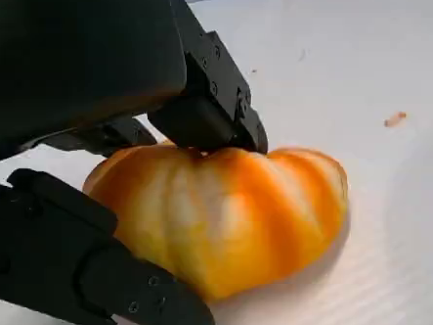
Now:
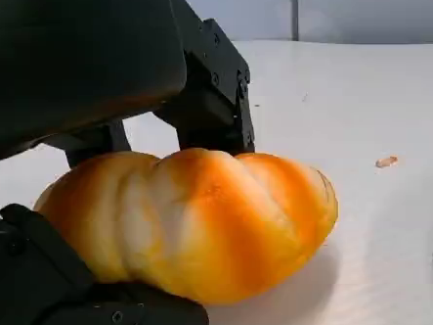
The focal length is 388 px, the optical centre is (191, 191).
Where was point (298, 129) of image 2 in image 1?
[299, 93]
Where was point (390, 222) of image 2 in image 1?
[405, 187]
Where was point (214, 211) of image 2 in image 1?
moved
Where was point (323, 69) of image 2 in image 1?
[317, 18]
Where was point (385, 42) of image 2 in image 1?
out of view
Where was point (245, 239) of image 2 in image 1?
moved
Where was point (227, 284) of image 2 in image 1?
moved
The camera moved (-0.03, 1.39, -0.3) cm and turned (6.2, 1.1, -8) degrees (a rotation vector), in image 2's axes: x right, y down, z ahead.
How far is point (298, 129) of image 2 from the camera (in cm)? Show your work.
In image 1: (299, 93)
Lens distortion: small
Corrected for the turn = (299, 93) rotated by (-6.2, -1.1, 8) degrees = (298, 152)
Parallax in y = 152 − 129 = 23 px
Pixels from centre = 152 − 191 = -39 px
Depth = (focal length × move down − pixels from centre × move ahead) ÷ parallax = (388 × 1.39 − (-39) × (-0.3)) ÷ 23 = (539.32 − 11.7) ÷ 23 = 527.62 ÷ 23 = 22.9 cm
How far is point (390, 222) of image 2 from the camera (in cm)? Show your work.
In image 1: (405, 187)
Lens distortion: small
Corrected for the turn = (405, 187) rotated by (-6.2, -1.1, 8) degrees = (393, 258)
Parallax in y = 258 − 222 = 36 px
Pixels from centre = 258 − 191 = 67 px
Depth = (focal length × move down − pixels from centre × move ahead) ÷ parallax = (388 × 1.39 − 67 × (-0.3)) ÷ 36 = (539.32 − (-20.1)) ÷ 36 = 559.42 ÷ 36 = 15.5 cm
